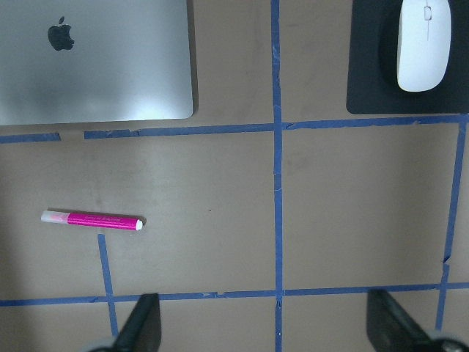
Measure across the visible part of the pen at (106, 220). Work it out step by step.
True size ≈ 13.7 cm
Opposite edges: (42, 215), (142, 224)
Size in pixels = sqrt((142 - 42)^2 + (224 - 215)^2) = 100 px
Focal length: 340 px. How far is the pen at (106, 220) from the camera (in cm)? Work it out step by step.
Depth = focal length * true size / size in pixels = 340 * 13.7 / 100 = 46.6 cm
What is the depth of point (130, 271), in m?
0.482
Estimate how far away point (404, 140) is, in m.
0.439
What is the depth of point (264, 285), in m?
0.489
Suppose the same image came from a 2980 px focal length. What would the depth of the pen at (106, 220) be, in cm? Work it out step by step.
Depth = focal length * true size / size in pixels = 2980 * 13.7 / 100 = 408.3 cm
